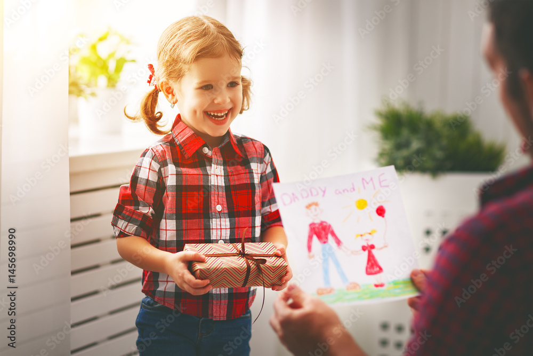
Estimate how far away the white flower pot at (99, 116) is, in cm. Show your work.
Edge pixels: (101, 88), (101, 135)
Real size ~ 15.5 cm
Size in pixels = 135 - 88 = 47 px
Focal length ~ 440 px
Depth = focal length * real size / size in pixels = 440 * 15.5 / 47 = 145.1 cm
